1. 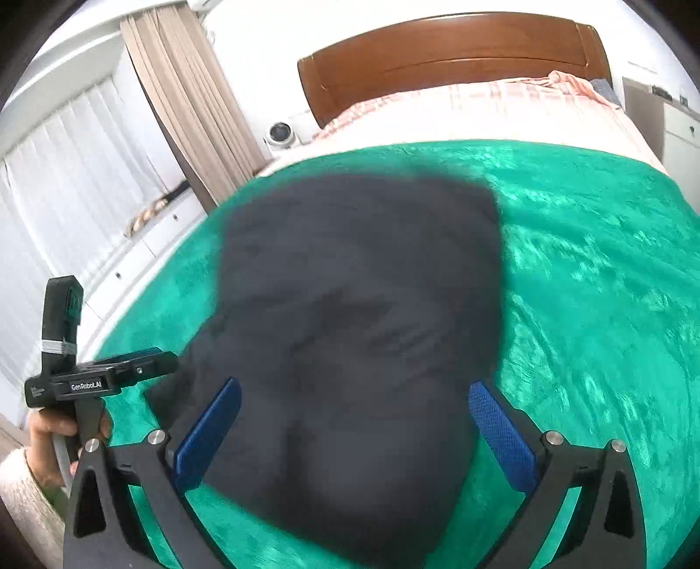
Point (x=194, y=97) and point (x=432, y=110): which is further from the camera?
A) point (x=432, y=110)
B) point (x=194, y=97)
B
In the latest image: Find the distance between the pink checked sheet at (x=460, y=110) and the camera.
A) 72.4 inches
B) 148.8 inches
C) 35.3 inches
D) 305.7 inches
C
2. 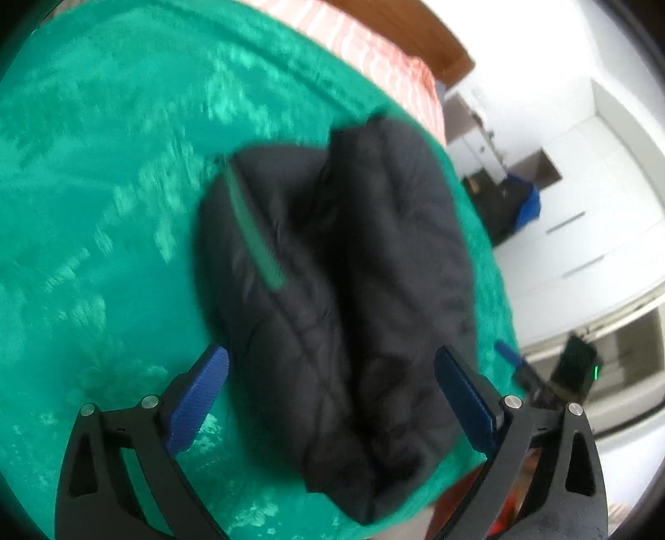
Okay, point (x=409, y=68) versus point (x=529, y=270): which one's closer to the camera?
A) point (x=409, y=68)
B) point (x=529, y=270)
A
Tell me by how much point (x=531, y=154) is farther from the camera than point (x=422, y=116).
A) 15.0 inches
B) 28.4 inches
B
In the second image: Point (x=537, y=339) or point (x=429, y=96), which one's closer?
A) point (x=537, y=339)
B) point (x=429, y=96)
B
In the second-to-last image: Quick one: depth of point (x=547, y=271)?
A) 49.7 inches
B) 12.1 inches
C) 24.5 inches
B
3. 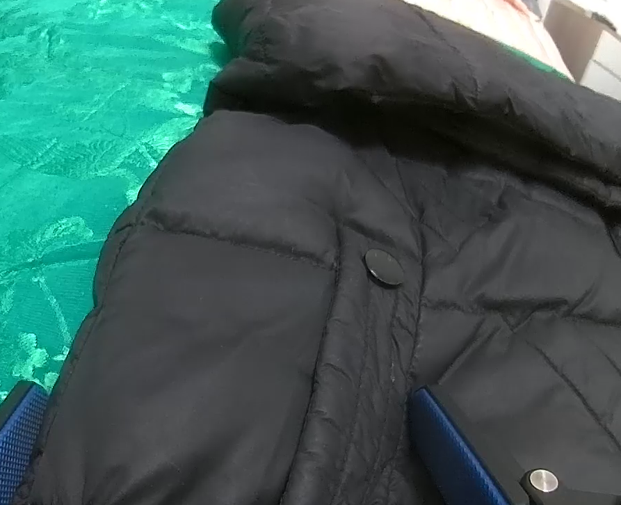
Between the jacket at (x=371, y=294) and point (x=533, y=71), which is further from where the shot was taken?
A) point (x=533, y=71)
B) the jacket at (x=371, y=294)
A
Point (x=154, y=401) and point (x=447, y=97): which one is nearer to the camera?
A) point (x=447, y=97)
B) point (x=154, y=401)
B
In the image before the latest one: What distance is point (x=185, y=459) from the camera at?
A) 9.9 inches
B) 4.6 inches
B
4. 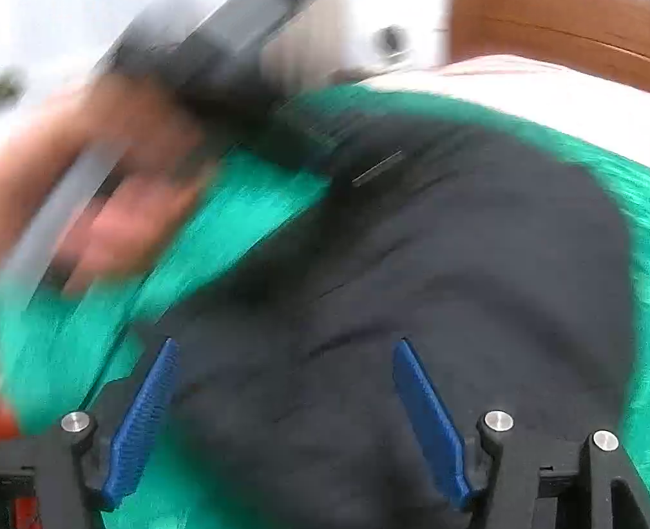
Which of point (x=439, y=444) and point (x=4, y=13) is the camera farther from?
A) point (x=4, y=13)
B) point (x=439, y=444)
A
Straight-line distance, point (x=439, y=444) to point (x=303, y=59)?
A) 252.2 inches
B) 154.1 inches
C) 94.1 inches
C
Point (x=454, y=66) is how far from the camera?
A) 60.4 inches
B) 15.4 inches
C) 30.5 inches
A
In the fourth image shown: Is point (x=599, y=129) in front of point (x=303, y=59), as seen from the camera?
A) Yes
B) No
A
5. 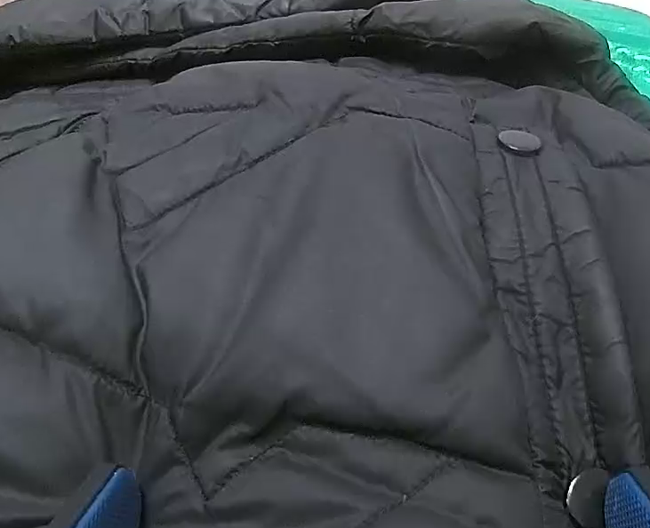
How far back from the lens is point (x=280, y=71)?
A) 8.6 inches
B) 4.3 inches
A
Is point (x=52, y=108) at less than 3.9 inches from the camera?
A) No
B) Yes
A
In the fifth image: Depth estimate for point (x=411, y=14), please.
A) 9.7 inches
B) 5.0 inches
A
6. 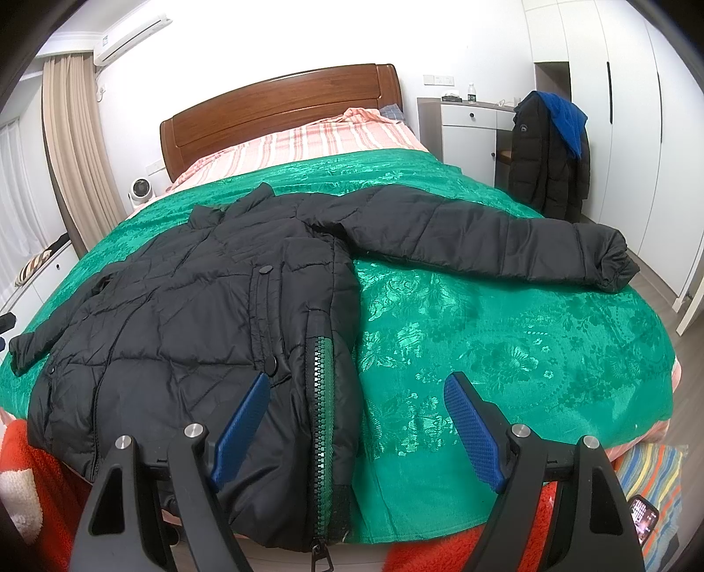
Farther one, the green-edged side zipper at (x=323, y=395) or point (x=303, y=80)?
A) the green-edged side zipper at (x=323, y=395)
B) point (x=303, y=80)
B
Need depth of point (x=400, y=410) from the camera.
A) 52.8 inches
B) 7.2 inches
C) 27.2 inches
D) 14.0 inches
B
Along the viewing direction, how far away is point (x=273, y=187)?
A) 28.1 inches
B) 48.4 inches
A
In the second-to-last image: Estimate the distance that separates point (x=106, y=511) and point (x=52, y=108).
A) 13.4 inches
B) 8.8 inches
B
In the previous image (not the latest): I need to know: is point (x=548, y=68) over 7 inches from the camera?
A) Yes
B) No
A
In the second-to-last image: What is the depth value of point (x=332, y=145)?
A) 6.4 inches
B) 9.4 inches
A
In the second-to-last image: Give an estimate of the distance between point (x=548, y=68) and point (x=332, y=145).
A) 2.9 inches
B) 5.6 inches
B
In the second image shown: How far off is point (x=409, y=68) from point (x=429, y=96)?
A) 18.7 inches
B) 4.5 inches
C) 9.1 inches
C
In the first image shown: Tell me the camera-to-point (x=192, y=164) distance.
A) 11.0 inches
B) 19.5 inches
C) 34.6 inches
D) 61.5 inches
D
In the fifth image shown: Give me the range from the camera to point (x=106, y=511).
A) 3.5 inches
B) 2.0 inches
A
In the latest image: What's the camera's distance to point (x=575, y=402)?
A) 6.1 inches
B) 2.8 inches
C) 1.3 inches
A
